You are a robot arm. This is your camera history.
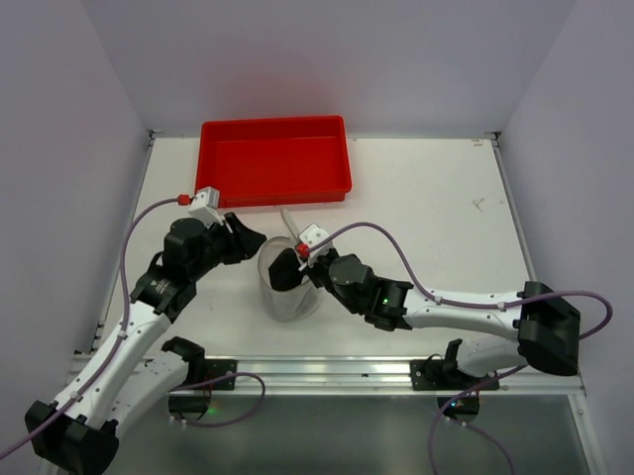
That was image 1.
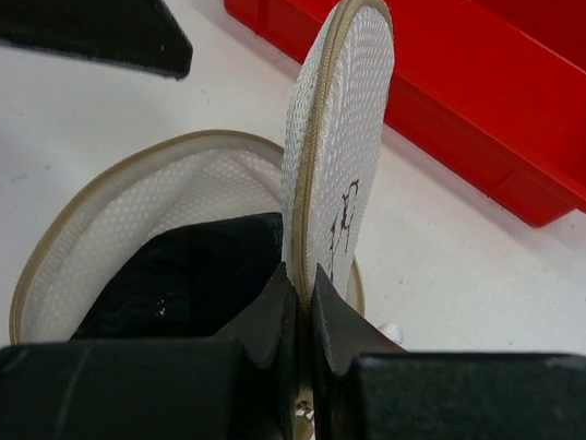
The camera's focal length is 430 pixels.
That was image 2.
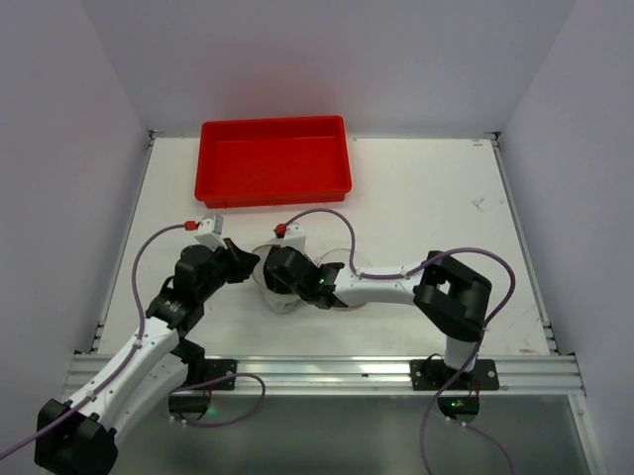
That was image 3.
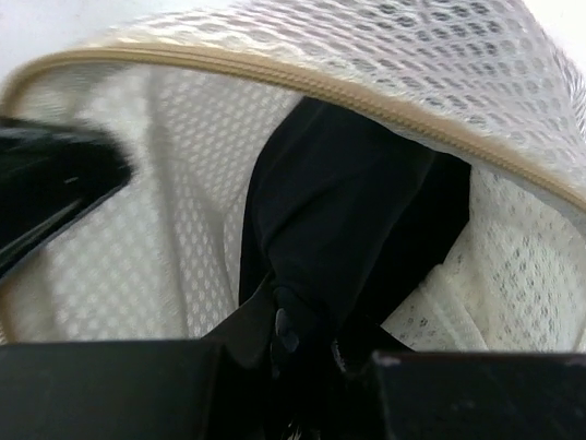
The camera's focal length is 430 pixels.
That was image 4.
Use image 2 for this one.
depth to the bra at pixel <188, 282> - 234 millimetres
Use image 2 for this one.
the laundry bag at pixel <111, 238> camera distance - 212 millimetres
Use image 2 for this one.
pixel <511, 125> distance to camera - 452 millimetres
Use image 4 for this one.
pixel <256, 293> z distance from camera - 112 millimetres
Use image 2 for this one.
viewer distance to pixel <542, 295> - 370 millimetres
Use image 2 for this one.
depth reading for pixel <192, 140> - 230 millimetres
